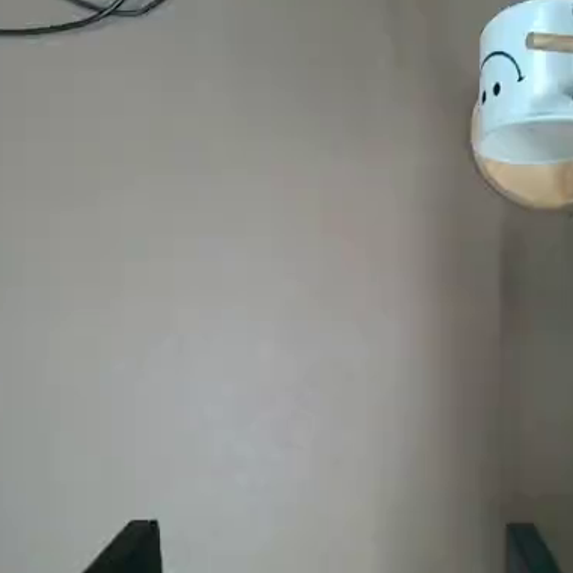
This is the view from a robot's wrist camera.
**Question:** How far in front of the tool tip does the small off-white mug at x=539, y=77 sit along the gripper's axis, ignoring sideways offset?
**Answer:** 246 millimeters

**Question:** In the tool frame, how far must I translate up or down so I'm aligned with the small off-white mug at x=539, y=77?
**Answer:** up: 191 millimeters

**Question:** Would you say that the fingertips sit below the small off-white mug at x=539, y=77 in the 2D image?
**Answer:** yes

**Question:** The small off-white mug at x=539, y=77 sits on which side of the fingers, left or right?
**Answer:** right

